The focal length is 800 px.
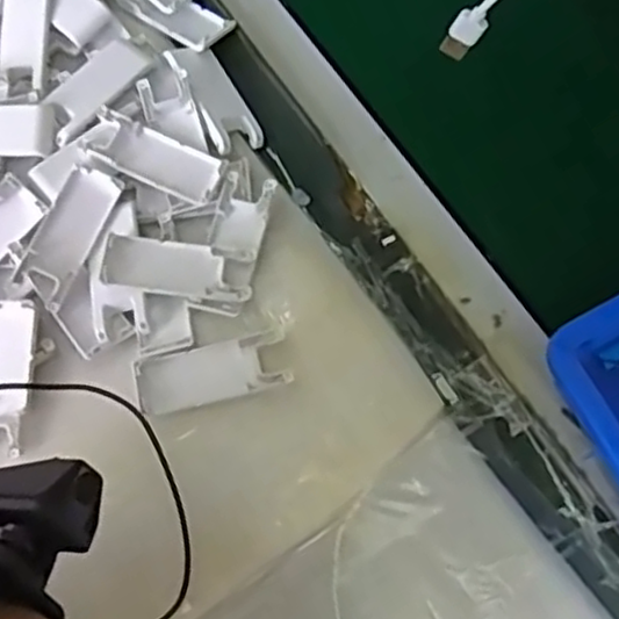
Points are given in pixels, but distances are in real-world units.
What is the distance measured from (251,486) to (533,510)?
0.182 m

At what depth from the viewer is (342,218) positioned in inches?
23.31

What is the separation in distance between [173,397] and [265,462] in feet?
0.248

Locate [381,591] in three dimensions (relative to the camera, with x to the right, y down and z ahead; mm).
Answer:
(45, 176, 516)

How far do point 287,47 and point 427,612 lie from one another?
17.01 inches

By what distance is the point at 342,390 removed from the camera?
531 millimetres

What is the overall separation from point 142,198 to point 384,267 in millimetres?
188

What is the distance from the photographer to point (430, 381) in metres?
0.549

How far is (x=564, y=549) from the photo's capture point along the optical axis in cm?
51.5

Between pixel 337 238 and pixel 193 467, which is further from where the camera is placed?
pixel 337 238

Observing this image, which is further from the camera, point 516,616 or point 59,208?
point 59,208

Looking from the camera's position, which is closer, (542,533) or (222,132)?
(542,533)

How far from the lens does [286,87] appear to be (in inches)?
24.79

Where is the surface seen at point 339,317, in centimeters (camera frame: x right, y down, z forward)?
(2.1, 0.5, 55.6)

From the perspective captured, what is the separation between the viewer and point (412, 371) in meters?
0.548

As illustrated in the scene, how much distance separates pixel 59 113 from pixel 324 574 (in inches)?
14.68

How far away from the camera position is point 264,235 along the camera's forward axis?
0.571 metres

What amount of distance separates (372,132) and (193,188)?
14.3 cm

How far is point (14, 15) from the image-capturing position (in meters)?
0.617

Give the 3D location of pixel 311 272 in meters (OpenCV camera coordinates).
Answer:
(0.002, -0.027, 0.570)

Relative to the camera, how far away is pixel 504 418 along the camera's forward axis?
0.545 metres
